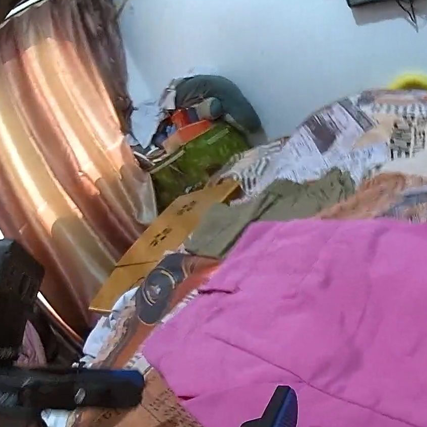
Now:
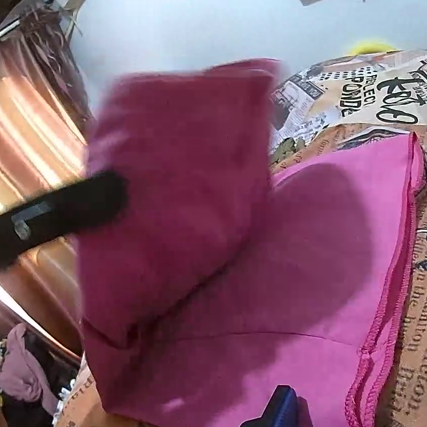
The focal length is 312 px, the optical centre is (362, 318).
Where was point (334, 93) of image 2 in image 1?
[384, 128]
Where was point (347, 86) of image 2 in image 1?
[397, 124]
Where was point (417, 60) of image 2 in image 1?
out of view
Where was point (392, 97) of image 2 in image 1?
out of view
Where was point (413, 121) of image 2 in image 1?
out of view
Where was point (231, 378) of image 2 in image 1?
out of view
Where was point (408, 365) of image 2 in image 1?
out of view
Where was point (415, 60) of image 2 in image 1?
out of view
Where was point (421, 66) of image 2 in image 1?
out of view
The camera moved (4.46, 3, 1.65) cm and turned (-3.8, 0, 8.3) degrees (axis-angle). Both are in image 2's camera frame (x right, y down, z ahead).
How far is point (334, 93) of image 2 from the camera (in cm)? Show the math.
Same point in image 1: (384, 128)
Lens distortion: too large to triangulate
Estimated depth ≈ 51.7 cm
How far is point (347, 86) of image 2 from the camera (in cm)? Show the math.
Same point in image 1: (397, 124)
Lens distortion: too large to triangulate
Estimated depth ≈ 51.9 cm
